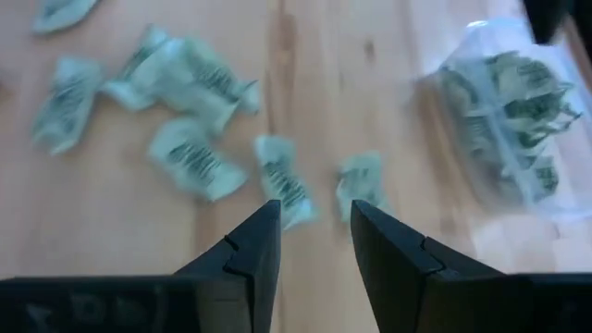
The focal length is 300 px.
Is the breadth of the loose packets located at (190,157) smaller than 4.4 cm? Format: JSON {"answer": true}
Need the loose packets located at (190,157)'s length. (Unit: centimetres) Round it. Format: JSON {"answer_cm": 5}
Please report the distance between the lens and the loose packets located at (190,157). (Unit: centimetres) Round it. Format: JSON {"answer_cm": 16}
